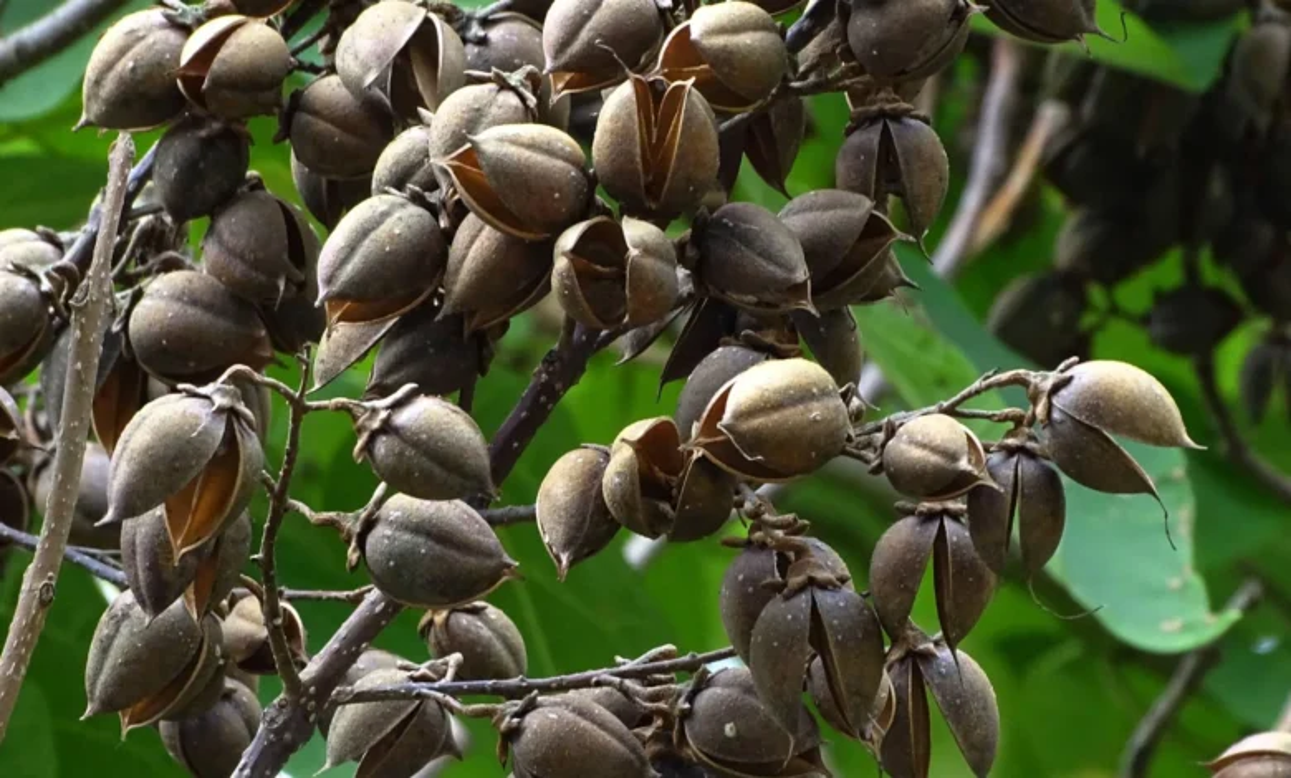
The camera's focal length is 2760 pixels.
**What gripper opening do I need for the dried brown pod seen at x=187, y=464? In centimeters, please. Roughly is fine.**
3 cm

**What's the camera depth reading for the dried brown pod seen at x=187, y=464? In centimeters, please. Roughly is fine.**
57 cm

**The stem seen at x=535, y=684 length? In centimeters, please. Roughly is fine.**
9 cm

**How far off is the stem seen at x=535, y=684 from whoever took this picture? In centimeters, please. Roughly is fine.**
61 cm

